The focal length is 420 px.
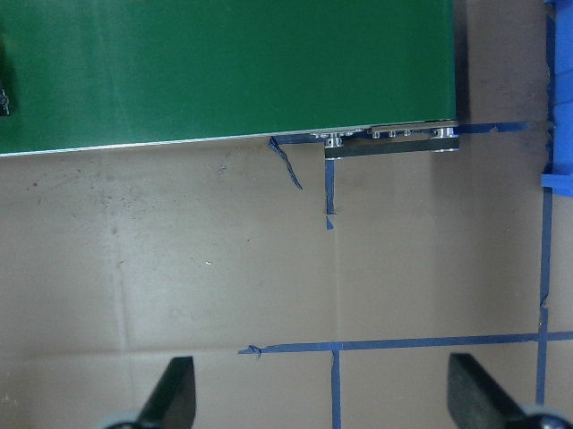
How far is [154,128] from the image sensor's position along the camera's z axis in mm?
385

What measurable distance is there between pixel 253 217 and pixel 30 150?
0.225 m

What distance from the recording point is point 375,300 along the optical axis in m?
0.474

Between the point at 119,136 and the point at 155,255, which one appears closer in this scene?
the point at 119,136

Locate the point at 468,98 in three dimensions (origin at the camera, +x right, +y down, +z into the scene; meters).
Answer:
(0.192, -0.124, 0.443)

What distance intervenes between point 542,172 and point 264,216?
1.005 feet

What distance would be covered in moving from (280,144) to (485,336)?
321 mm

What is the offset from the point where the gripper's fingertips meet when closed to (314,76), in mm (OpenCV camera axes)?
(12, -183, 217)

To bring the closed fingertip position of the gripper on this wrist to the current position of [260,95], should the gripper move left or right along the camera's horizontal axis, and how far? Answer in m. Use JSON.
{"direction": "left", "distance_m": 0.038}

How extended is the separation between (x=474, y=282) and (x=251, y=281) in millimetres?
252

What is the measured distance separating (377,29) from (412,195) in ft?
0.584

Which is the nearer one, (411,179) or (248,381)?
(411,179)

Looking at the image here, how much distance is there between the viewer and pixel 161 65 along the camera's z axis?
37.9cm

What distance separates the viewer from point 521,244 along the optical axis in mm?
463

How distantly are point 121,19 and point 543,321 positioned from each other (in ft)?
1.778

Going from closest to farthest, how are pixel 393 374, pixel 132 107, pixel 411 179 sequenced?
pixel 132 107 < pixel 411 179 < pixel 393 374

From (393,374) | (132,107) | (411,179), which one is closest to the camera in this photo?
(132,107)

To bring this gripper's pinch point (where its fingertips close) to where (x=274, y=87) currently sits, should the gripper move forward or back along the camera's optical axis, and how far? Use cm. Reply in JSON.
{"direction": "forward", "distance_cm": 21.8}

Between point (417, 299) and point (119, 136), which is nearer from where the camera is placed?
point (119, 136)

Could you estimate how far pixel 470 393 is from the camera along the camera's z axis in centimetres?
12.7

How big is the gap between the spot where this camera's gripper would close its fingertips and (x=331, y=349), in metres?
0.339

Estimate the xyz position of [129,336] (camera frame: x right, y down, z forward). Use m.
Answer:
(-0.185, 0.143, 0.485)

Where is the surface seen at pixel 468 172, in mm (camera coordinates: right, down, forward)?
(196, -45, 453)

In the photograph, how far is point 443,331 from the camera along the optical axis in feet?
1.565

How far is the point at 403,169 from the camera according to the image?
0.454 m

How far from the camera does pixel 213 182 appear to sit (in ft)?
1.510

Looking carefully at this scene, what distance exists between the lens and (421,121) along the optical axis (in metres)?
0.378
